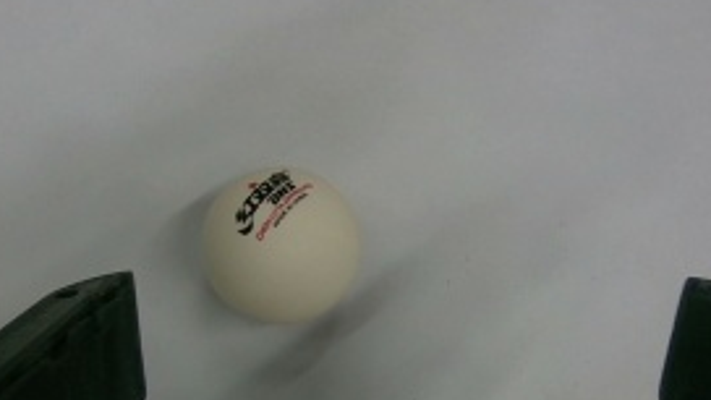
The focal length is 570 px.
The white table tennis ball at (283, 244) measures 3.6 centimeters across.
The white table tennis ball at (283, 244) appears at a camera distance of 12.7 centimeters.
